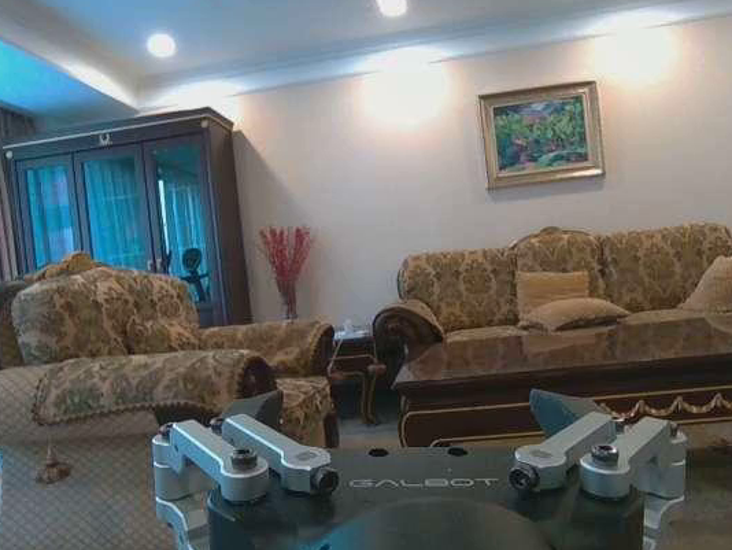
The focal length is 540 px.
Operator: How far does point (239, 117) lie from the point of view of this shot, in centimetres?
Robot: roughly 404 centimeters
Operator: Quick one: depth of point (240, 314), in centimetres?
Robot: roughly 378 centimeters
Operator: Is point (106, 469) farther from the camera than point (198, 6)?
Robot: no
